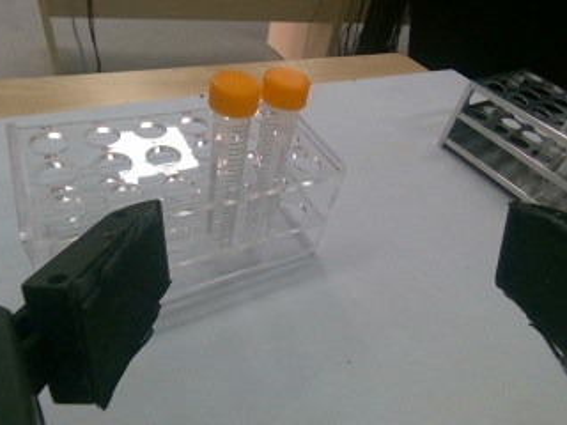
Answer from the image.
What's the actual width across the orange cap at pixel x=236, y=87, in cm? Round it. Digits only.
2
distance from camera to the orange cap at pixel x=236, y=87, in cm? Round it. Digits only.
15
